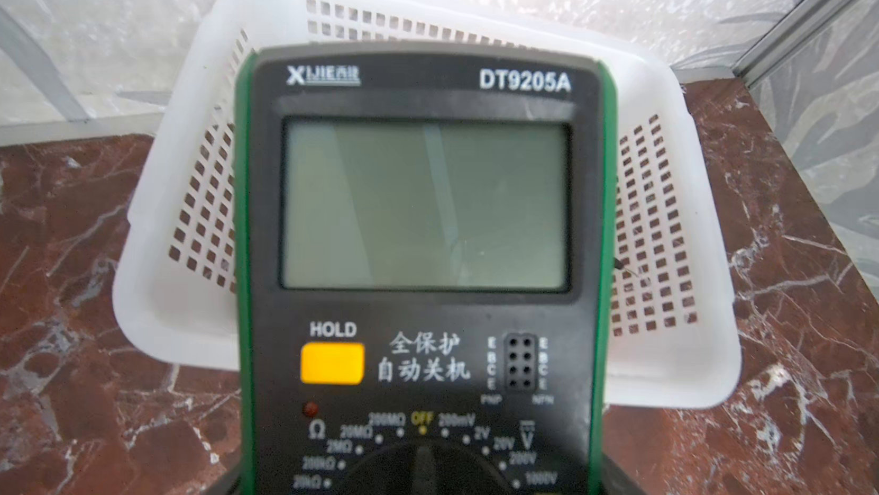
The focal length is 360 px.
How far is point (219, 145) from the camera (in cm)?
22.9
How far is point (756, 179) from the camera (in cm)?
42.0
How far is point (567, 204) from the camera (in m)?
0.078
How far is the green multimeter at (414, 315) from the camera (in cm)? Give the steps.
Actual size ≈ 7.8 cm
Edge pixels: (239, 313), (607, 318)
Size in the image = √((607 - 239)² + (318 - 313)²) = 368 px
Distance from the camera = focal length × actual size / size in the image = 360 × 7.8 / 368 = 7.6 cm
